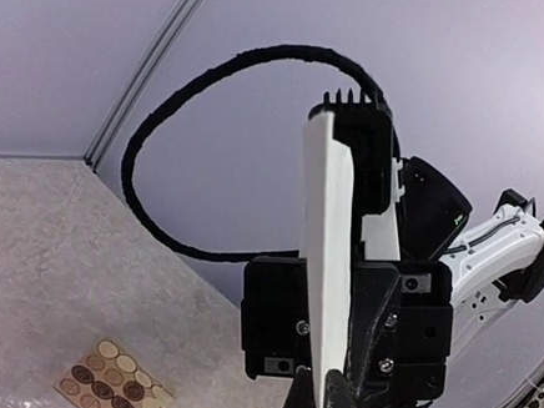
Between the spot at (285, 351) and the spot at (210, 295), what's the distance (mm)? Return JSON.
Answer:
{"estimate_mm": 603}
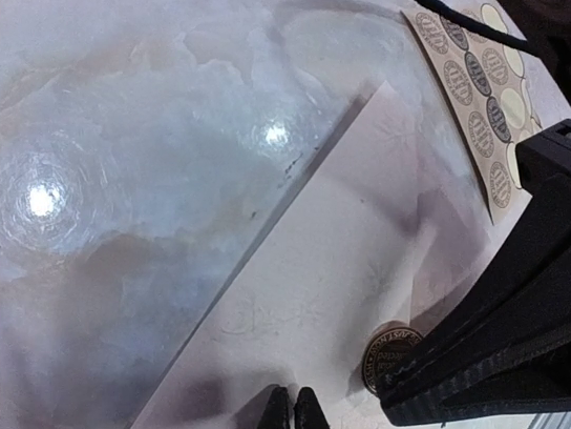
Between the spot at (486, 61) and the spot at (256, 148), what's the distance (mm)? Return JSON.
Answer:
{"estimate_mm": 173}
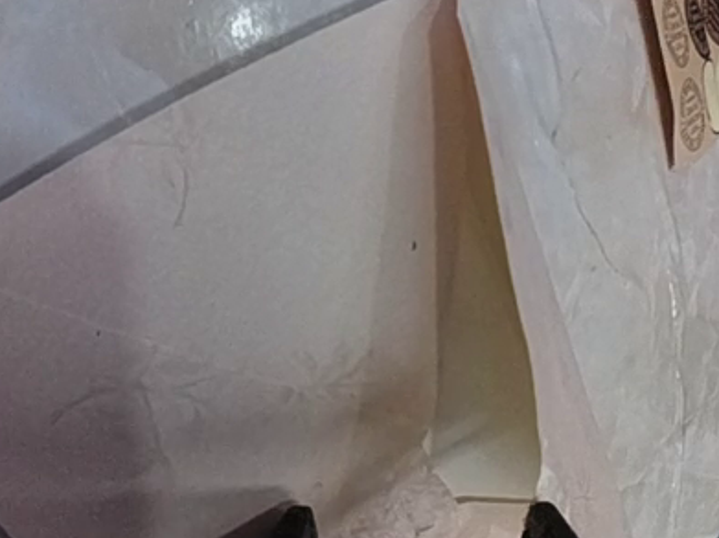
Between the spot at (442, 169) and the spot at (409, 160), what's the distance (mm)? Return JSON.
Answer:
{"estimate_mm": 9}
